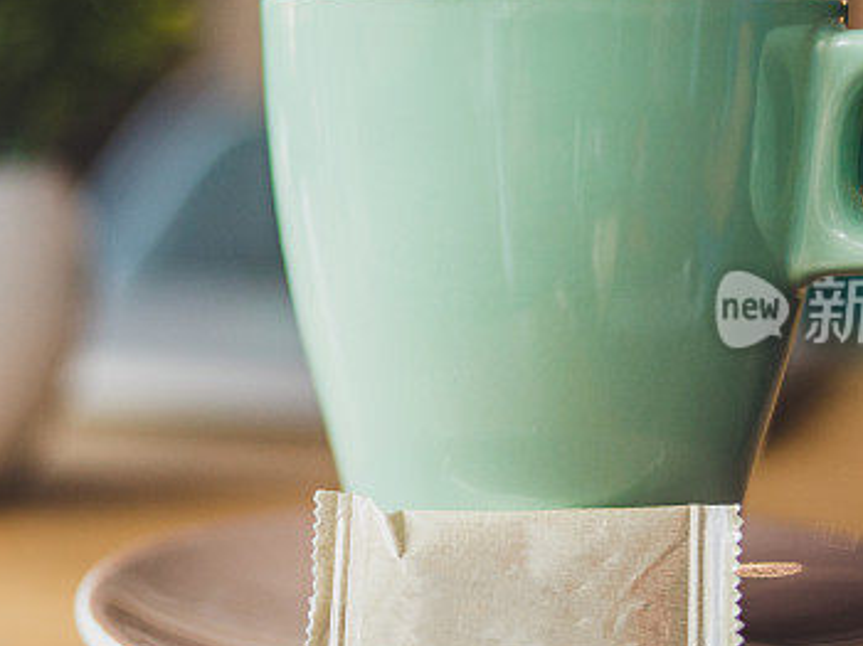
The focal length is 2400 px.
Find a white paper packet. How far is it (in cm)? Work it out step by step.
Pixel: (526, 605)
Edges: (314, 600), (738, 610)
Size in pixels = sqrt((738 - 314)^2 + (610 - 600)^2) = 424 px
Real size ≈ 5.9 cm
Distance = focal length * real size / size in pixels = 2400 * 5.9 / 424 = 33.4 cm
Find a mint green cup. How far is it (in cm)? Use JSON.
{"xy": [588, 220], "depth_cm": 35.8}
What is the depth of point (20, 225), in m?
0.518
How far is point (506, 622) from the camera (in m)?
0.332
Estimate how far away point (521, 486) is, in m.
0.370
